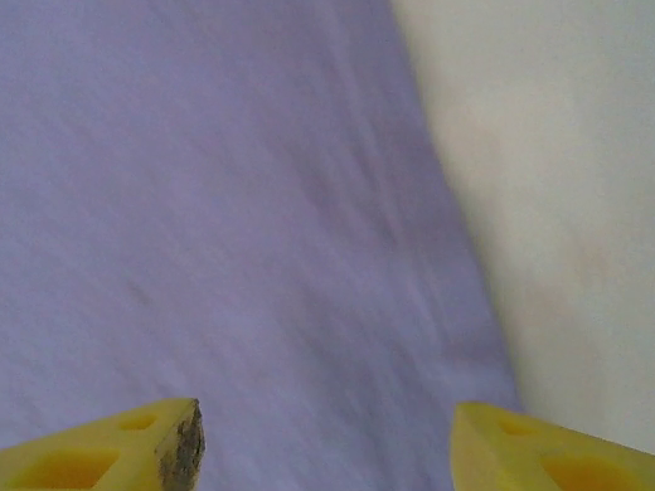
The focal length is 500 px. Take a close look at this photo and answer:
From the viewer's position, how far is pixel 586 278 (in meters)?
0.162

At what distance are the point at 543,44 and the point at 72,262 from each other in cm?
19.8

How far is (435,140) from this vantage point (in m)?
0.171

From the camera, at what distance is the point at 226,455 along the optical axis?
7.64 inches

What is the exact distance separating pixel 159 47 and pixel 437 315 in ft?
0.484

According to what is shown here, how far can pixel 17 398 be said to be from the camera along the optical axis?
0.216 metres

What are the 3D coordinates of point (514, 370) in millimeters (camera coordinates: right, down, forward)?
(64, 43, 168)

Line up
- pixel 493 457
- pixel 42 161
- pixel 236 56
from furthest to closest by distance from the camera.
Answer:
pixel 42 161, pixel 236 56, pixel 493 457

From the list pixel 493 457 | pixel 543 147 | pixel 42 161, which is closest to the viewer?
pixel 493 457

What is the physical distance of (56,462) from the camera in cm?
7.0

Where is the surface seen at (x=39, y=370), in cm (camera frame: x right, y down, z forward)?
(-12.6, 5.5, 21.3)

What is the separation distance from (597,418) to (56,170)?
0.227 m

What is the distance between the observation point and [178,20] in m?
0.190

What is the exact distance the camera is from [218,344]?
0.632 ft

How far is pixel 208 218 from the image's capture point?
0.191 m

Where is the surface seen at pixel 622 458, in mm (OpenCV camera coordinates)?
(42, 30, 70)

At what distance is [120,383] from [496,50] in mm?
192

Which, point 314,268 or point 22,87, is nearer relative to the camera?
point 314,268

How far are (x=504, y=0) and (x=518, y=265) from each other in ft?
0.288

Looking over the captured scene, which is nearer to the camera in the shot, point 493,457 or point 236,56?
point 493,457

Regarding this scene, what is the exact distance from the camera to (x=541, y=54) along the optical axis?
16.2cm

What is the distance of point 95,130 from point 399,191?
0.417 feet

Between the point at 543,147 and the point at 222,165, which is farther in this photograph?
the point at 222,165
